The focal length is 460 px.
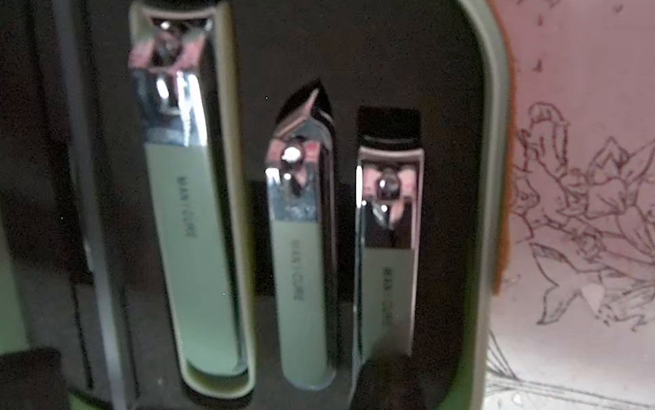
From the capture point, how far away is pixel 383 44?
0.081m

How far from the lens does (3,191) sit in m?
0.104

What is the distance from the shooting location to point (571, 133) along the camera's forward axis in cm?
9.1

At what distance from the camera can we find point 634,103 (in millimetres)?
86

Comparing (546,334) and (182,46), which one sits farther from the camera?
(546,334)

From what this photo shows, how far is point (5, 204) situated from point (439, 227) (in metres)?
0.090

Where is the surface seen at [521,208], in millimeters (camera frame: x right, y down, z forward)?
(44, 1, 100)

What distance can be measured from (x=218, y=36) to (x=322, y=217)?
3.7 cm

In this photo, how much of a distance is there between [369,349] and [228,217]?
0.130 ft

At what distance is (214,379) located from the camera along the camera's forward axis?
4.56 inches

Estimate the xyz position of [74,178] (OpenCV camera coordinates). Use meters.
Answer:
(-0.050, -0.006, 0.100)

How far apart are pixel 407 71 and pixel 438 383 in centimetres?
6.7

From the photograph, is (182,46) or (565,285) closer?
(182,46)

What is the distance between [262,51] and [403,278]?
0.050m

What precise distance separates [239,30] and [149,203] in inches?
1.51

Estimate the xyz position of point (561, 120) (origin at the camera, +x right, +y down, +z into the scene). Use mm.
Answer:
(50, -17, 90)

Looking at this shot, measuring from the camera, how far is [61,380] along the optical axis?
0.093 metres

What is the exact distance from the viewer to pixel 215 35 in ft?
0.272

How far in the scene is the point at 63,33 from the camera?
0.088 metres

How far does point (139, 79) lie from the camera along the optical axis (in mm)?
86

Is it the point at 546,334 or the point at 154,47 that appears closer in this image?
the point at 154,47
